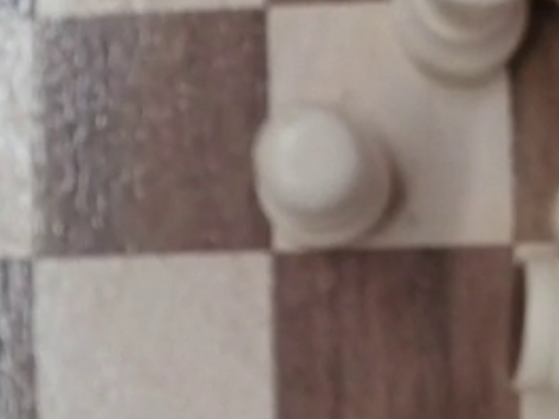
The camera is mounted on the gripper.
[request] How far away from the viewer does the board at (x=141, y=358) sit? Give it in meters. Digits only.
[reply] 0.132
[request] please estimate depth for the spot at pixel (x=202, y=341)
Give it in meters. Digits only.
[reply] 0.132
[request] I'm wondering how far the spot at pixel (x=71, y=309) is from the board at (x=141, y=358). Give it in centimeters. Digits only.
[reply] 1.1
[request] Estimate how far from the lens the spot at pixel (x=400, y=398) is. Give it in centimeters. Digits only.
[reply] 12.9
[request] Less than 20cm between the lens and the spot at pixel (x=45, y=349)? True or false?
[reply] true
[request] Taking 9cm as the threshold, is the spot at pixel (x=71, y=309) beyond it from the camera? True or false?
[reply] true
